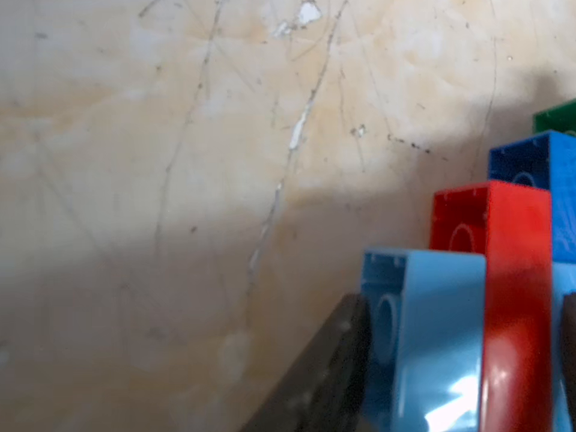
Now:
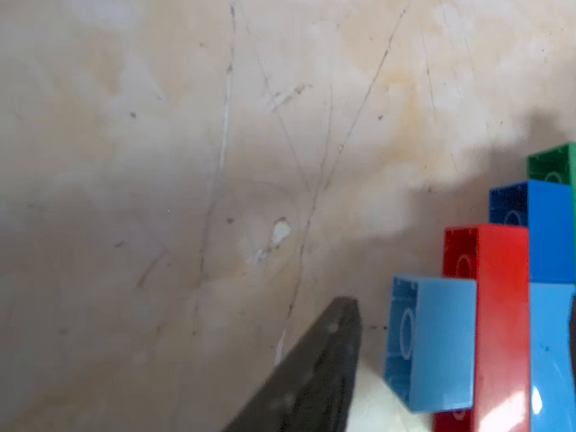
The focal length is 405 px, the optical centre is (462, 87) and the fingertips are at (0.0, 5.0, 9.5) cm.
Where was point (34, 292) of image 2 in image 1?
out of view
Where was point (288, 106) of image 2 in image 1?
out of view
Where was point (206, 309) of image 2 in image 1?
[216, 66]
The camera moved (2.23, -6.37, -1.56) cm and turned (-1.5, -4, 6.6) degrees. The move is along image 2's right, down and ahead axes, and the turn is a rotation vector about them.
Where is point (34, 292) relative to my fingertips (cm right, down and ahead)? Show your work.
In image 1: out of view, so can't triangulate
Depth by eye ~ 10.7 cm
Right of the camera ~ -11.3 cm
Down from the camera ~ 5.1 cm
Offset = (right, down, depth) - fingertips = (-11.3, 5.1, 10.7) - (0.0, 5.0, 9.5) = (-11.3, 0.1, 1.2) cm
Would the fingertips close on that exact spot? no
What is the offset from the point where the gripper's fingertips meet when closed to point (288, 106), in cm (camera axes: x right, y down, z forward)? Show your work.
In image 1: out of view, so can't triangulate
Depth by eye ~ 14.8 cm
Right of the camera = (x - centre x) * depth / focal length = (288 - 462) * 14.8 / 405 = -6.4 cm
Down from the camera = (y - centre y) * depth / focal length = (106 - 87) * 14.8 / 405 = 0.7 cm
Offset = (right, down, depth) - fingertips = (-6.4, 0.7, 14.8) - (0.0, 5.0, 9.5) = (-6.4, -4.3, 5.3) cm
Would the fingertips close on that exact spot? no
